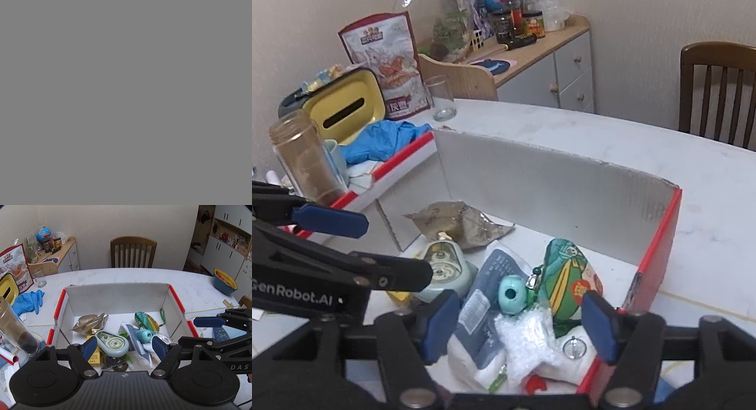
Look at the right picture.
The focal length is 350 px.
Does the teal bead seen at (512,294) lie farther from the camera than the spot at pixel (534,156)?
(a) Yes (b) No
b
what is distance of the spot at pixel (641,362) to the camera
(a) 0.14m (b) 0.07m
b
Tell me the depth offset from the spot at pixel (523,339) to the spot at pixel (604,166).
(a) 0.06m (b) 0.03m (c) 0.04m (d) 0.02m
c
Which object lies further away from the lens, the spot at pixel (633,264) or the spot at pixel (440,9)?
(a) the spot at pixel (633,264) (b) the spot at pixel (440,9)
b
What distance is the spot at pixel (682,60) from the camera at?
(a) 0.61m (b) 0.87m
b
